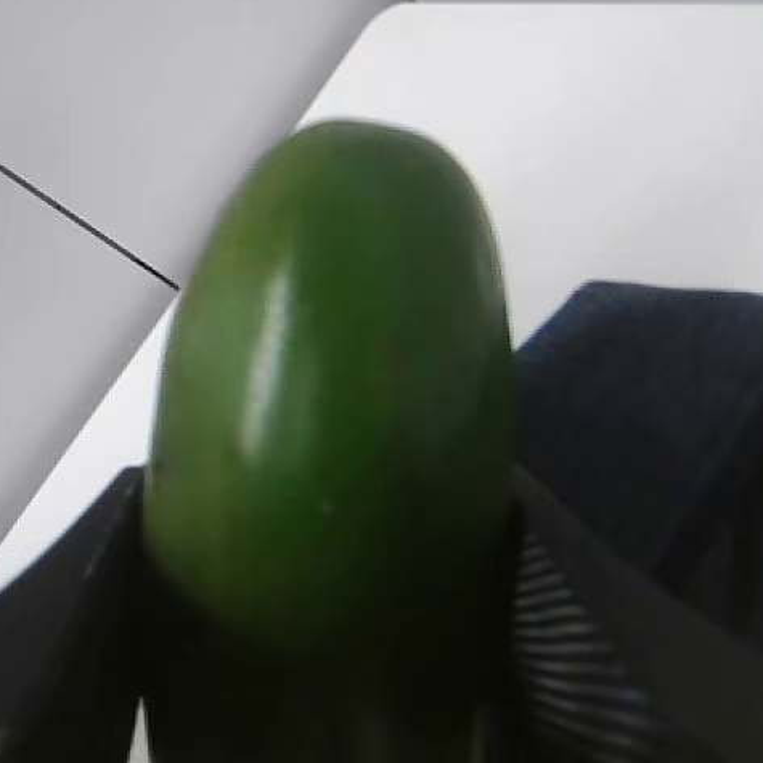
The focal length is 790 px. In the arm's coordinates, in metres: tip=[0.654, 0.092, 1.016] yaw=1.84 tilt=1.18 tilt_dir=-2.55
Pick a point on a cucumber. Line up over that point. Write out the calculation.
Cucumber: pixel (333, 395)
Going straight down, the gripper lands at: (318, 513)
Gap right in the image ≈ 0.026 m
Gap up in the image ≈ -0.006 m, after correcting for the viewing angle (in raw pixels, the point is above the landing spot)
Image right, in the arm's axes = (cos(yaw), sin(yaw)) = (cos(1.84), sin(1.84)) = (-0.266, 0.964)
Image up, in the arm's axes = (-sin(yaw), cos(yaw)) = (-0.964, -0.266)
Move = gap right × image right + gap up × image up = 0.026 × (-0.266, 0.964) + (-0.006) × (-0.964, -0.266) = (-0.001, 0.027) m
Goal = tip + move = (0.654, 0.092) + (-0.001, 0.027) = (0.653, 0.119) m
Distance to move = √((-0.001)² + 0.027²) = 0.027 m
Lined up to begin with (within 0.02 m)? 0.027 ≥ 0.02, so no
